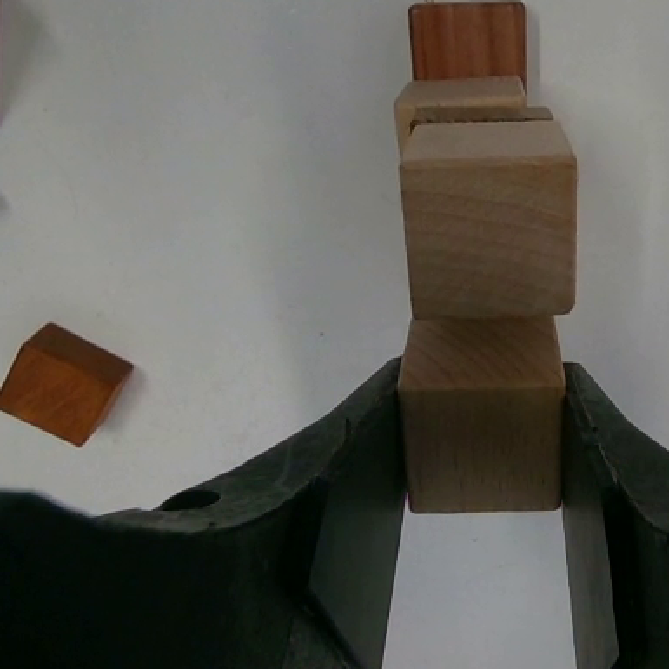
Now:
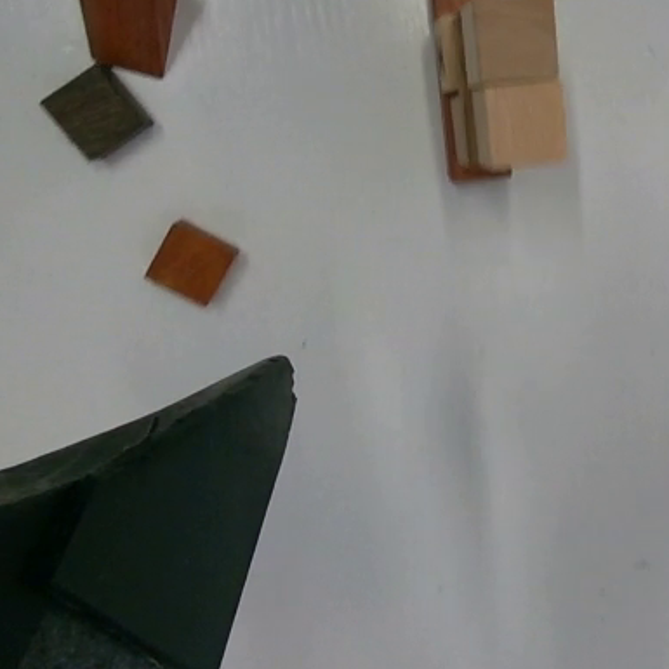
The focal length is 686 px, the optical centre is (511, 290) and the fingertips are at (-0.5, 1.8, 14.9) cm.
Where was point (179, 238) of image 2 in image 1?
[38, 359]
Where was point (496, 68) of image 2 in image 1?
[444, 300]
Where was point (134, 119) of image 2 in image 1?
out of view
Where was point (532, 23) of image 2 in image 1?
[527, 216]
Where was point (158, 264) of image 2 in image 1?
[10, 393]
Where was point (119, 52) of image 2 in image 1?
out of view
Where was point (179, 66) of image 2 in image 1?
[19, 111]
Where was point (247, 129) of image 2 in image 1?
[128, 207]
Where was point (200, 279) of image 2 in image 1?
[70, 414]
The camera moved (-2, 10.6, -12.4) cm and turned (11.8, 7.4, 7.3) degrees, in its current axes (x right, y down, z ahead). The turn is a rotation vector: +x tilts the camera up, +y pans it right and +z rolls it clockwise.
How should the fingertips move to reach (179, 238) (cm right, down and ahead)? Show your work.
In image 1: (38, 359)
Lens distortion: small
Without the rotation = (38, 359) rotated by (-11.8, -7.4, -7.3) degrees = (-114, 601)
Shift in y = 601 - 238 = 363 px
Pixels from centre = 601 - 290 = 311 px
Depth = (focal length * move down - pixels from centre * move ahead) / shift = (686 * 10.6 - 311 * (-12.4)) / 363 = (7271.6 - (-3856.4)) / 363 = 11128 / 363 = 30.7 cm
Right of the camera = (x - centre x) * depth / focal length = (179 - 511) * 30.7 / 686 = -14.9 cm
Down from the camera = (y - centre y) * depth / focal length = (238 - 290) * 30.7 / 686 = -2.3 cm
From the fingertips = (right, down, depth) - fingertips = (-14.9, -2.3, 30.7) - (-0.5, 1.8, 14.9) = (-14.4, -4.1, 15.8) cm
Is that point where the fingertips would close? no
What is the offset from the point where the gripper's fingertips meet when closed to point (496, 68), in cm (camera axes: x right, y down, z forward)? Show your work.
In image 1: (444, 300)
Lens distortion: small
Without the rotation = (444, 300) rotated by (-11.8, -7.4, -7.3) degrees = (361, 460)
Shift in y = 460 - 68 = 392 px
Pixels from centre = 460 - 290 = 170 px
Depth = (focal length * move down - pixels from centre * move ahead) / shift = (686 * 10.6 - 170 * (-12.4)) / 392 = (7271.6 - (-2108)) / 392 = 9379.6 / 392 = 23.9 cm
Right of the camera = (x - centre x) * depth / focal length = (496 - 511) * 23.9 / 686 = -0.5 cm
Down from the camera = (y - centre y) * depth / focal length = (68 - 290) * 23.9 / 686 = -7.7 cm
From the fingertips = (right, down, depth) - fingertips = (-0.5, -7.7, 23.9) - (-0.5, 1.8, 14.9) = (0.0, -9.5, 9.0) cm
Is that point where the fingertips would close? no
